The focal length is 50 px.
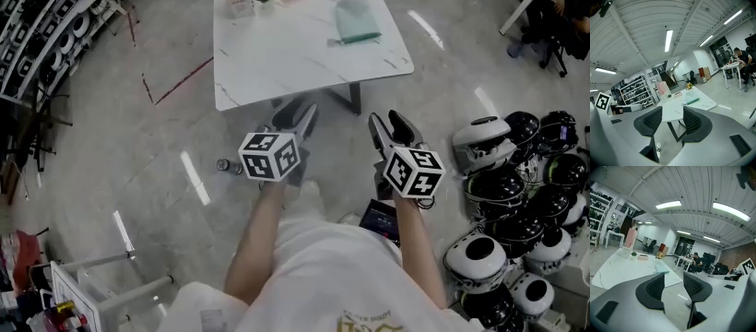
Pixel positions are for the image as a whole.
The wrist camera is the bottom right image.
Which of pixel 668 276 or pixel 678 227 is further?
pixel 678 227

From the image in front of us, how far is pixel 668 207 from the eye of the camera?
6.972 feet

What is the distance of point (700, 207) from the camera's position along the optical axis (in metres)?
1.429

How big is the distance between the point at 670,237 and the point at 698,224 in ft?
7.867

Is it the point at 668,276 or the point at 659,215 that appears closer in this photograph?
the point at 668,276

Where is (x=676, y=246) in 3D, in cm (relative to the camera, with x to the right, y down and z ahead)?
(38.8, -25.4, 506.5)

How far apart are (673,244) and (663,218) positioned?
7.905 feet

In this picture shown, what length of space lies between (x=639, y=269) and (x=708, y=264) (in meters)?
5.047

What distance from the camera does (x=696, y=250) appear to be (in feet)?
14.471

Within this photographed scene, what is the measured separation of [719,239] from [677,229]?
3.425m

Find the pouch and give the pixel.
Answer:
(661, 268)

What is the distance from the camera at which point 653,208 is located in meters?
2.433

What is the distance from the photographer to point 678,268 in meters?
2.589

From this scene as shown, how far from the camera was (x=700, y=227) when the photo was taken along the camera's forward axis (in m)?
2.835

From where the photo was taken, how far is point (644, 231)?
15.224ft

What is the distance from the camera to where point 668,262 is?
2967 mm

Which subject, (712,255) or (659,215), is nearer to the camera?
(659,215)

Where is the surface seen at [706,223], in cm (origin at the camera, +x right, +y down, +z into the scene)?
(181.4, -139.4, 222.4)
